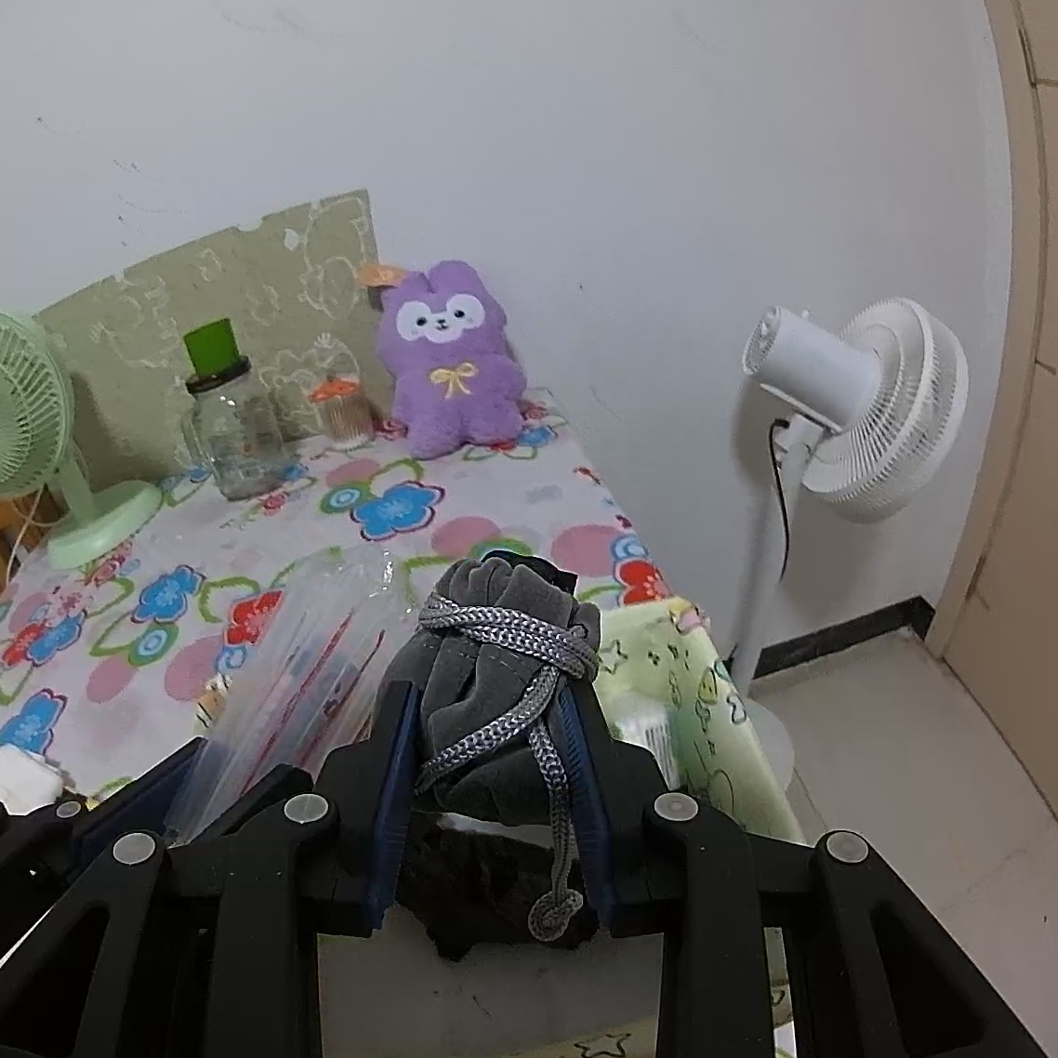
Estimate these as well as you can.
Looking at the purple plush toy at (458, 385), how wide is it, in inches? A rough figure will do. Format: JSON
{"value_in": 5}
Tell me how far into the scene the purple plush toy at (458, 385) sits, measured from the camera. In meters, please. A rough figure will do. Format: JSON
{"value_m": 0.55}
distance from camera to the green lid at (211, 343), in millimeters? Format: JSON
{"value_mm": 497}
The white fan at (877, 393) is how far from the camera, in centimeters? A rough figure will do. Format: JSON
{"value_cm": 53}
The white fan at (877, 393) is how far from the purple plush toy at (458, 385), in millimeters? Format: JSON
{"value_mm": 475}
